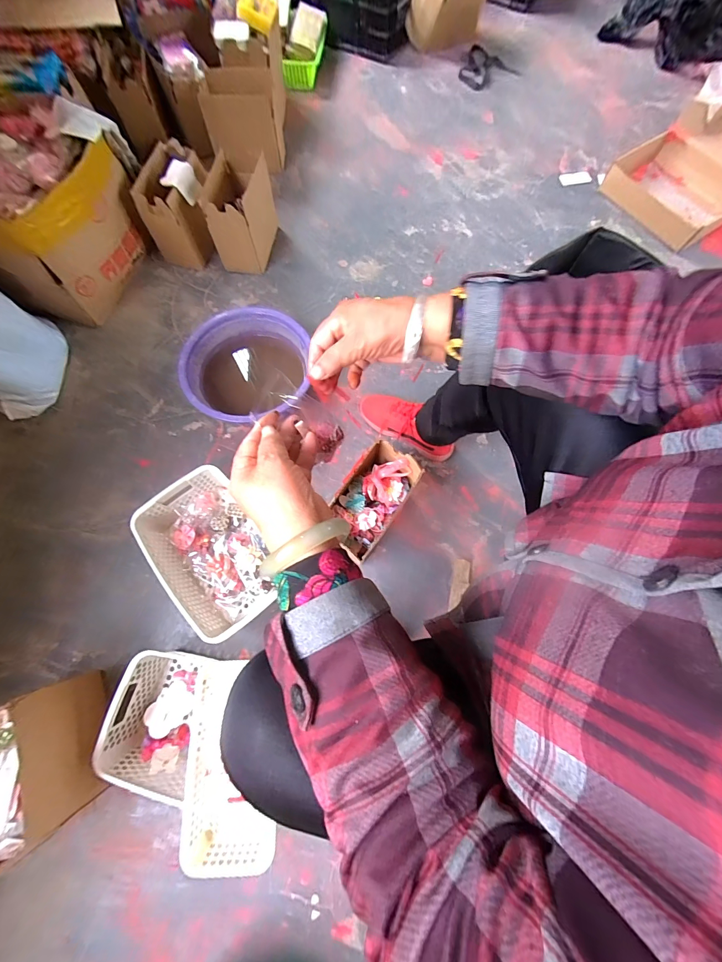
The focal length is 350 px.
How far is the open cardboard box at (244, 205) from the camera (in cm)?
93.7
